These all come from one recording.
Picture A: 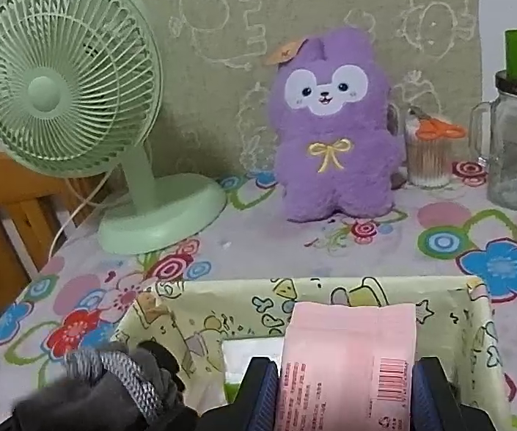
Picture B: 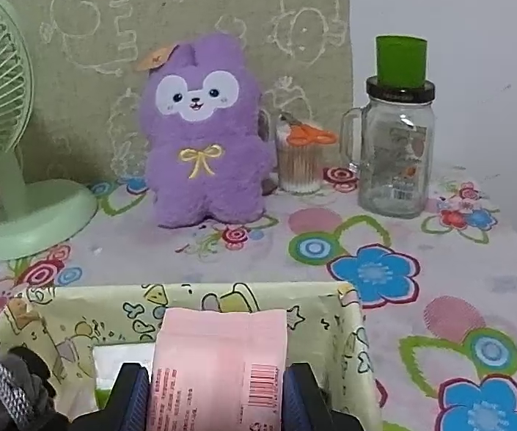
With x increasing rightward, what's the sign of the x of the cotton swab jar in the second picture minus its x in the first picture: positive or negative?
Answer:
Negative.
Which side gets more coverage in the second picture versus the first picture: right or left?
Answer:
Right.
